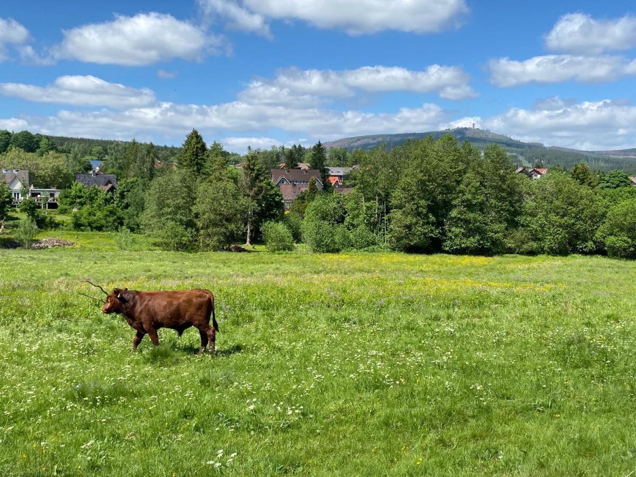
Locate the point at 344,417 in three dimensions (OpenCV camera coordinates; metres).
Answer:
(0.51, 3.49, 7.65)

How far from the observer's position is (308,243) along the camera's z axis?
2485 inches

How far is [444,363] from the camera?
10609 millimetres

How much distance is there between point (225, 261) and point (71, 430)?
38841 mm

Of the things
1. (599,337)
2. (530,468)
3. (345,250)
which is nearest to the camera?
(530,468)

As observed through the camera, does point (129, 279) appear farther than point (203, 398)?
Yes

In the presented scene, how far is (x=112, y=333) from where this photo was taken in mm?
14094

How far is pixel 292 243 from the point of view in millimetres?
65000

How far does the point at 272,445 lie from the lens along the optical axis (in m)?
6.57

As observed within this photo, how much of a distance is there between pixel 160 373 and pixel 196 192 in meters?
64.8

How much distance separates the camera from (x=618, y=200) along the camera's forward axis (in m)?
66.2

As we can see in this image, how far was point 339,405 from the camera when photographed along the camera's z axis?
8094 millimetres

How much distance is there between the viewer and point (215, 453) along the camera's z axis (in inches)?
247

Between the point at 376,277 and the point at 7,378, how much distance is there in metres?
23.4

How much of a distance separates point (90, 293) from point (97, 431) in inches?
659

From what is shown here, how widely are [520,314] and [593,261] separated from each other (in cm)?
4508

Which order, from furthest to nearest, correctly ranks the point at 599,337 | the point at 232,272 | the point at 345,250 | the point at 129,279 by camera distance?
the point at 345,250
the point at 232,272
the point at 129,279
the point at 599,337

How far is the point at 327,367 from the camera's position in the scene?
34.0 feet

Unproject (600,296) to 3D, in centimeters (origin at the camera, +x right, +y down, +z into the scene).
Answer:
(1640, 334, 2275)

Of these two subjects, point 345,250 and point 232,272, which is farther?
point 345,250

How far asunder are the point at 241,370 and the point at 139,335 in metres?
3.82

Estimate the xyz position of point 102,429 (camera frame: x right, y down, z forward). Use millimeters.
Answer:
(-3854, 3400, 7000)

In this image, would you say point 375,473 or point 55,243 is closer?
point 375,473
